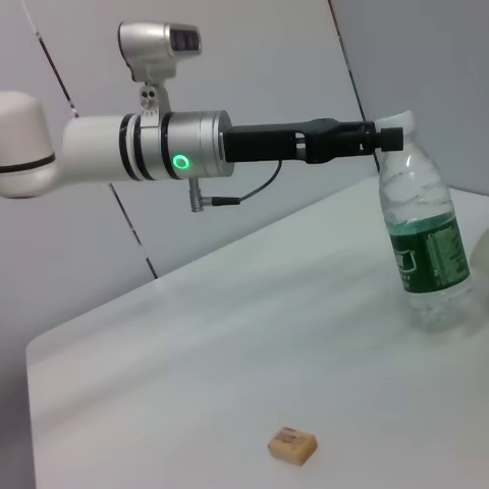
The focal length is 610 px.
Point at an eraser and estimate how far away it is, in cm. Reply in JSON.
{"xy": [292, 446], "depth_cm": 46.7}
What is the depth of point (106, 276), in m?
0.900
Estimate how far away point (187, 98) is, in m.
0.881
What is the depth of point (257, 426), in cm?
52.3
